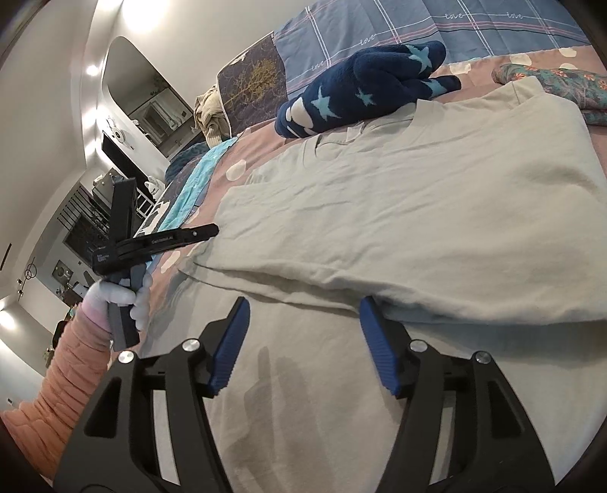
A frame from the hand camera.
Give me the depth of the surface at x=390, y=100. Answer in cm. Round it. about 22 centimetres
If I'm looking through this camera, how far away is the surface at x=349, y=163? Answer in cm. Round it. about 21 centimetres
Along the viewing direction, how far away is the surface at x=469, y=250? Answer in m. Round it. about 0.09 metres
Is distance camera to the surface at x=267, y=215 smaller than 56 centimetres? yes
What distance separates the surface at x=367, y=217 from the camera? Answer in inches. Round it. about 6 inches
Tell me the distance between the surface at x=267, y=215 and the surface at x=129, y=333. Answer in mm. about 225 millimetres
